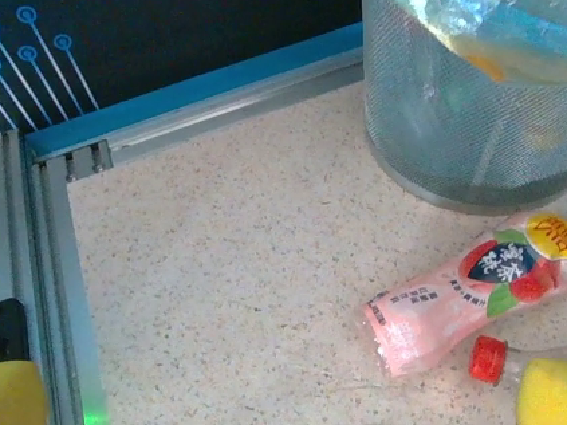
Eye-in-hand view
Turning the photo upside down by spinning it 180 degrees, on which side would the bin @ (484, 121) appear, right or left? Left
Scanning the camera image from right to left, does the pink bottle @ (484, 287) show up earlier than the gripper? Yes
To approach the pink bottle @ (484, 287) from its side facing toward the gripper, should you come in from the right or left, in the camera's view? Left
